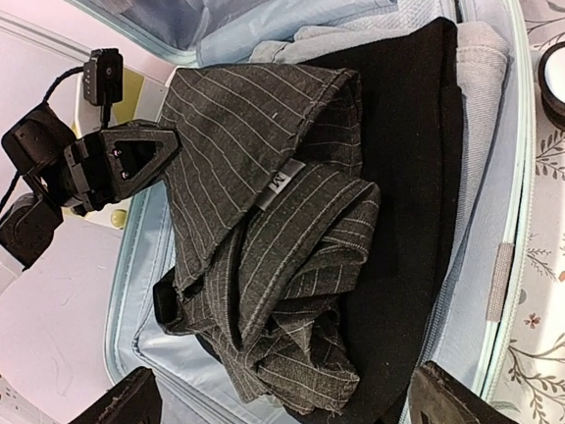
range pixel column 421, row 50 to pixel column 81, row 42 (metres): 0.706
pixel column 247, row 218 → pixel column 423, row 192 length (metres): 0.089
range to pixel column 167, row 283 (metres): 0.270
